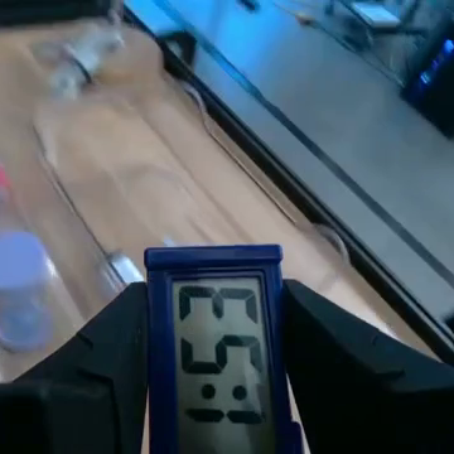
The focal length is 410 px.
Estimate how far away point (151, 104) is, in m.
0.560
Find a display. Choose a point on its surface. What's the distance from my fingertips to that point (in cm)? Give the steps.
Where the fingertips would meet: pixel (221, 296), depth ≈ 10.9 cm
Display: pixel (226, 418), depth ≈ 8.4 cm
Ahead = object depth − fingertip depth = 8.4 − 10.9 = -2.5 cm
Right of the fingertips ≈ -0.1 cm
Down from the fingertips ≈ 2.1 cm
Total distance = √(ahead² + right² + down²) = √((-2.5)² + (-0.1)² + 2.1²) = 3.3 cm
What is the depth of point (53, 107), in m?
0.505
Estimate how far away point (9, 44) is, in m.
0.563
